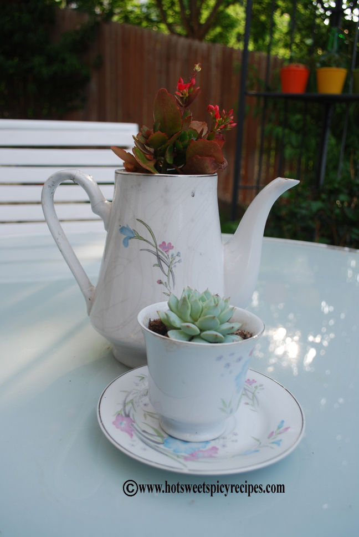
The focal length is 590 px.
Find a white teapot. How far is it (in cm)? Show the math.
Pixel: (161, 247)
Edges: (72, 269), (296, 183)
Size in pixels = sqrt((296 - 72)^2 + (269 - 183)^2) = 240 px
Real size: about 21.1 cm
Depth = focal length * real size / size in pixels = 590 * 21.1 / 240 = 51.9 cm
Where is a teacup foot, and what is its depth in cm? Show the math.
Pixel: (192, 430)
Edges: (160, 426), (223, 432)
Size in pixels = sqrt((223 - 160)^2 + (432 - 426)^2) = 63 px
Real size: about 4.6 cm
Depth = focal length * real size / size in pixels = 590 * 4.6 / 63 = 43.1 cm
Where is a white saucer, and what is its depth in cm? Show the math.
Pixel: (220, 455)
Edges: (99, 422), (302, 432)
Size in pixels = sqrt((302 - 99)^2 + (432 - 422)^2) = 203 px
Real size: about 15.1 cm
Depth = focal length * real size / size in pixels = 590 * 15.1 / 203 = 43.9 cm
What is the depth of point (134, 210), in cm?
51.6
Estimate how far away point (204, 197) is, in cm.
52.3
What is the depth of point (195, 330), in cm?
41.6
